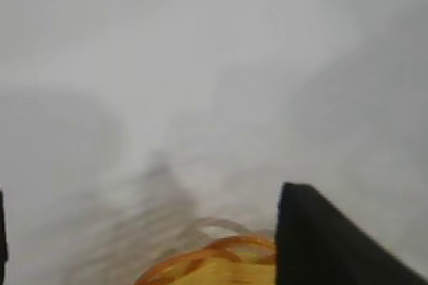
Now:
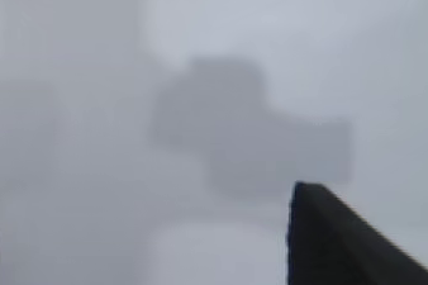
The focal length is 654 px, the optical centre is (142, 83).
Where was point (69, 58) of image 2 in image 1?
out of view
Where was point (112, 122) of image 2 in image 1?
out of view
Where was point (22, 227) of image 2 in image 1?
out of view
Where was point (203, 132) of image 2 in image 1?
out of view
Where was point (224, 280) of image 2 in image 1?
out of view
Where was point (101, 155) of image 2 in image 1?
out of view
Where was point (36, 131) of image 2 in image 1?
out of view
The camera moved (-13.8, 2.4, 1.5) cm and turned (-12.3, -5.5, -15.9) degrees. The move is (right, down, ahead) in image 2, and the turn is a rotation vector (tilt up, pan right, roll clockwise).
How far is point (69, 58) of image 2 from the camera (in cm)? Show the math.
In image 1: out of view, so can't triangulate
Depth by eye ≈ 22.8 cm
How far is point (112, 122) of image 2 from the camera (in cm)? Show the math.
In image 1: out of view, so can't triangulate
Depth by eye ≈ 22.9 cm
